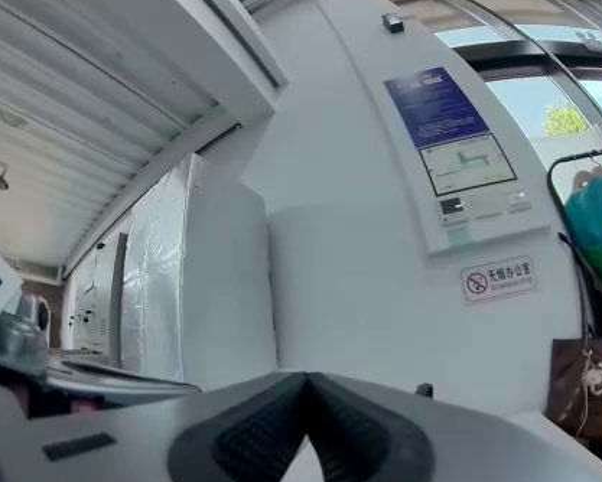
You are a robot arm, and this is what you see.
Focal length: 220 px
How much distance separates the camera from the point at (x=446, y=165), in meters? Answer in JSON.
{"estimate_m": 0.670}
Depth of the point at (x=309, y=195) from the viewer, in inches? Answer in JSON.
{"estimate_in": 37.2}
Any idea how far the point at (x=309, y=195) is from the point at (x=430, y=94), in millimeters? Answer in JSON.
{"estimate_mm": 705}
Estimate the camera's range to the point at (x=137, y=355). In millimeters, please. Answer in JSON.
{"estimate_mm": 507}
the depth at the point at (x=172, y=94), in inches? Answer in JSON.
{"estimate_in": 49.8}
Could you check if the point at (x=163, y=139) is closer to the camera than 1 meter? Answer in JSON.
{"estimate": false}
